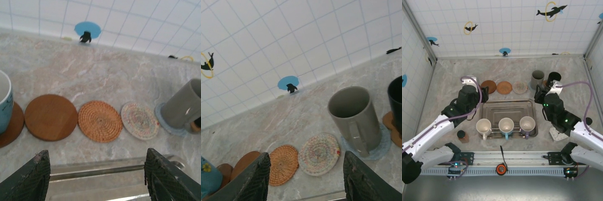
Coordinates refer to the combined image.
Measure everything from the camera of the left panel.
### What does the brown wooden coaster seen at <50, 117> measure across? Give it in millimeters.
107 mm, roughly.

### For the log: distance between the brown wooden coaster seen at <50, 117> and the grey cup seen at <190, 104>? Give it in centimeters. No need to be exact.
I'd say 31 cm.

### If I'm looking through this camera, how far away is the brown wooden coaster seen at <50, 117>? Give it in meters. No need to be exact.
0.34 m from the camera.

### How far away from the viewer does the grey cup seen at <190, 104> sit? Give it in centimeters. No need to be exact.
Roughly 36 cm from the viewpoint.

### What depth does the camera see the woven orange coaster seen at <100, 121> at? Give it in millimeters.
Estimated at 379 mm.

